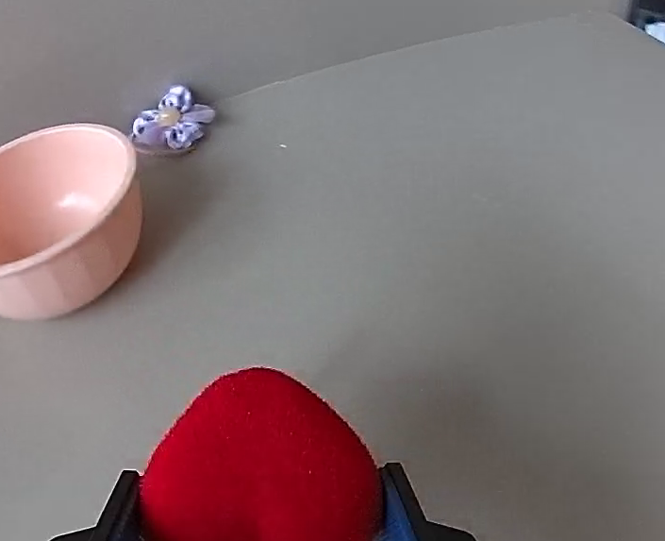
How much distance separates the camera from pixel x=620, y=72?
13.6 inches.
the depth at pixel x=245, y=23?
11.6 inches.
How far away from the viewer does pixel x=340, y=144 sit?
11.1 inches.
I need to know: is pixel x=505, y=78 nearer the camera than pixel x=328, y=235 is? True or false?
False.
